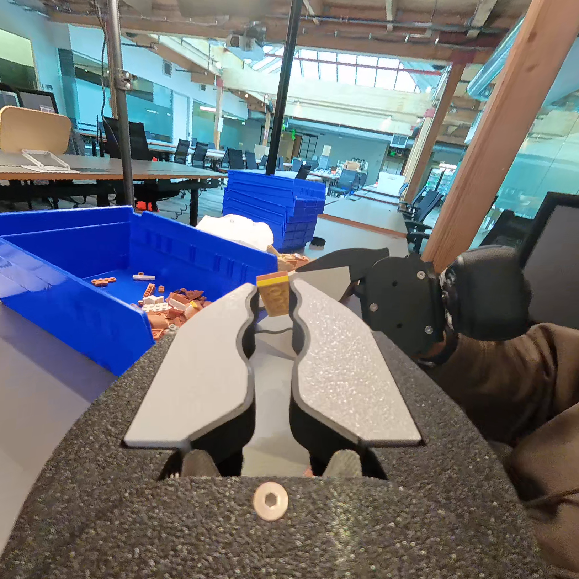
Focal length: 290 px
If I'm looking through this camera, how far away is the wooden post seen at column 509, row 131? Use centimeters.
139.7 centimeters.
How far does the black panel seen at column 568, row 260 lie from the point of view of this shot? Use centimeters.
70.3 centimeters.
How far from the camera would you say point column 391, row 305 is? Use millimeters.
215 millimeters.
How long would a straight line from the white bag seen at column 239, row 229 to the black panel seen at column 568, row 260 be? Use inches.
30.4 inches.
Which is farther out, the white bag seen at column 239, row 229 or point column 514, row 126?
Point column 514, row 126.
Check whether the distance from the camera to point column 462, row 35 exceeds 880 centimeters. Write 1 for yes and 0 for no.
0
